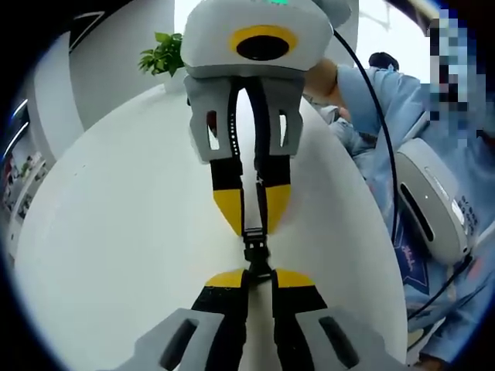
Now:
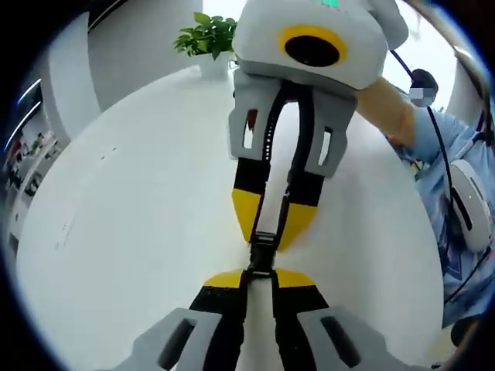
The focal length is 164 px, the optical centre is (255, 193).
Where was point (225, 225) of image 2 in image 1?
[129, 213]
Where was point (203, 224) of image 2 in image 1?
[118, 214]
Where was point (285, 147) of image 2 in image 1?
[194, 149]
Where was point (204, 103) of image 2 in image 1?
[152, 121]
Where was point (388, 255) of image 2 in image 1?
[276, 244]
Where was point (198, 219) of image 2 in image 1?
[117, 211]
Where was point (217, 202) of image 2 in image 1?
[130, 198]
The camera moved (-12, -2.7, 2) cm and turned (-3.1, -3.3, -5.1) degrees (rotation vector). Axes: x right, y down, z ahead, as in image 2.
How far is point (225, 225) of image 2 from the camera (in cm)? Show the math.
Same point in image 1: (129, 213)
Lens distortion: too large to triangulate
Estimated depth ≈ 14.9 cm
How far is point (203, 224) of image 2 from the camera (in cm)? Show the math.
Same point in image 1: (118, 214)
Lens distortion: too large to triangulate
Estimated depth ≈ 14.8 cm
